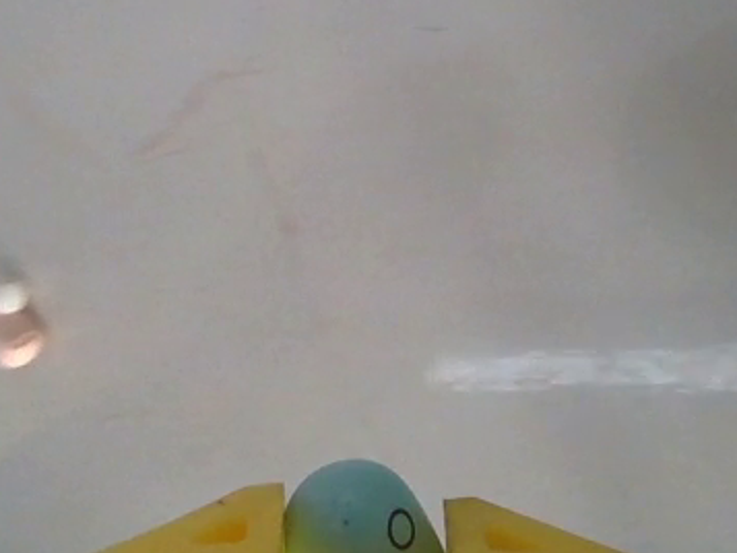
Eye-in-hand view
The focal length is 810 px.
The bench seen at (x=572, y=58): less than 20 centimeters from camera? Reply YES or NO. YES
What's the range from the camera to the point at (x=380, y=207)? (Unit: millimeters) I'd estimate 161 millimeters.
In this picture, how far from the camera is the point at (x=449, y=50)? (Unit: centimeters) I'd estimate 14.0 centimeters.
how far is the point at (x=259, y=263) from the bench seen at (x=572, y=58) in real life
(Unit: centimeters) 8.5 centimeters or so.
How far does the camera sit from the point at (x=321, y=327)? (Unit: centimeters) About 18.1 centimeters.
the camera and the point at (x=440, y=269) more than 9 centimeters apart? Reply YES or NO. YES
